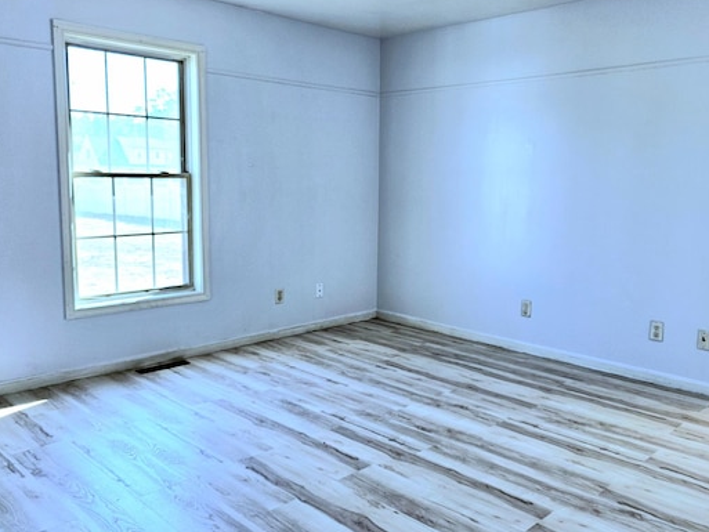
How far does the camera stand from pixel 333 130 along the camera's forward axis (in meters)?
5.25

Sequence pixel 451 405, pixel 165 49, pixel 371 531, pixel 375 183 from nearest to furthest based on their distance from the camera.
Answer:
pixel 371 531, pixel 451 405, pixel 165 49, pixel 375 183

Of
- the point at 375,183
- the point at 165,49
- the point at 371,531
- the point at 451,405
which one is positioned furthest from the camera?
the point at 375,183

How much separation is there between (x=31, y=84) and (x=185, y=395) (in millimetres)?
2091

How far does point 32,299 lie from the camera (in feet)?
12.5

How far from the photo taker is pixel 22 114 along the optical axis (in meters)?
3.64

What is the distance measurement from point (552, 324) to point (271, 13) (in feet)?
10.6

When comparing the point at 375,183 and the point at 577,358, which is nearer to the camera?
the point at 577,358

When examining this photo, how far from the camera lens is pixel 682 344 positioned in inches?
148

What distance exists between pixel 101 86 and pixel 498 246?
3.10 metres

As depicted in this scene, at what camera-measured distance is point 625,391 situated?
3753mm

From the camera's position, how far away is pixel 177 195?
4.48m

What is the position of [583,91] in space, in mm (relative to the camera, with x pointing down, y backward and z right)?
(-1236, -4098, 1629)

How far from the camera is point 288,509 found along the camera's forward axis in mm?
2464

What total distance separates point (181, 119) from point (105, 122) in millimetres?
555

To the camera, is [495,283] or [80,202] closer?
[80,202]

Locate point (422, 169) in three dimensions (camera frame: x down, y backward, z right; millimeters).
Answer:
(-862, -5246, 605)

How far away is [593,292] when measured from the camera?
4.17 meters

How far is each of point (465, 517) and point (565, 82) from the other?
124 inches

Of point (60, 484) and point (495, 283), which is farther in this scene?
point (495, 283)

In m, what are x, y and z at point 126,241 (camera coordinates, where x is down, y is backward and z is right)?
(-0.18, -4.25, -1.58)

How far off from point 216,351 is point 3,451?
1.83 metres

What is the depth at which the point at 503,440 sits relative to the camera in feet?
10.1
